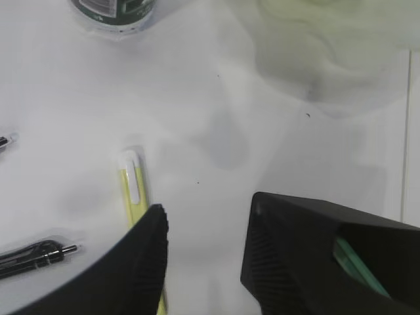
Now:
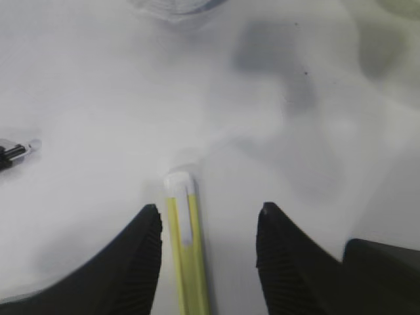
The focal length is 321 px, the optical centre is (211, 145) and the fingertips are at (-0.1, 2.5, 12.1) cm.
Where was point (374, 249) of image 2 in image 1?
[274, 198]
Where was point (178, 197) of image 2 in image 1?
[128, 169]
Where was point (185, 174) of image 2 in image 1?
[132, 153]
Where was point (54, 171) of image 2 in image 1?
[31, 156]
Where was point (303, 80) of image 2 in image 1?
[217, 81]
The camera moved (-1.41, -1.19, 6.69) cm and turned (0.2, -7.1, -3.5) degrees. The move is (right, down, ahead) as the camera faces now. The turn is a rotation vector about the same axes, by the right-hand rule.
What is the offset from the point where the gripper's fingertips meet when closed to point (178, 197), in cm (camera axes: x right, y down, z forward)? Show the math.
Same point in image 1: (128, 169)
Lens distortion: small
Corrected for the turn = (128, 169) rotated by (-0.2, 7.1, 3.5) degrees = (168, 166)
Disparity in y = 166 - 197 = -31 px
Pixels from centre = 166 - 145 = 21 px
Depth = (focal length × move down - pixels from centre × move ahead) / disparity = (321 × (-1.19) - 21 × 6.69) / (-31) = (-381.99 - 140.49) / (-31) = -522.48 / (-31) = 16.9 cm
Right of the camera = (x - centre x) × depth / focal length = (178 - 211) × 16.9 / 321 = -1.7 cm
Down from the camera = (y - centre y) × depth / focal length = (197 - 145) × 16.9 / 321 = 2.7 cm
Offset = (right, down, depth) - fingertips = (-1.7, 2.7, 16.9) - (-0.1, 2.5, 12.1) = (-1.6, 0.2, 4.8) cm
If I closed now, would that point be between the fingertips? no
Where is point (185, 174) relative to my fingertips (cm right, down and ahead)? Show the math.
Same point in image 1: (132, 153)
Lens distortion: small
Corrected for the turn = (132, 153) rotated by (-0.2, 7.1, 3.5) degrees = (173, 150)
Disparity in y = 150 - 174 = -24 px
Pixels from centre = 150 - 145 = 5 px
Depth = (focal length × move down - pixels from centre × move ahead) / disparity = (321 × (-1.19) - 5 × 6.69) / (-24) = (-381.99 - 33.45) / (-24) = -415.44 / (-24) = 17.3 cm
Right of the camera = (x - centre x) × depth / focal length = (185 - 211) × 17.3 / 321 = -1.4 cm
Down from the camera = (y - centre y) × depth / focal length = (174 - 145) × 17.3 / 321 = 1.6 cm
Offset = (right, down, depth) - fingertips = (-1.4, 1.6, 17.3) - (-0.1, 2.5, 12.1) = (-1.3, -0.9, 5.2) cm
If I closed now, would that point be between the fingertips? no
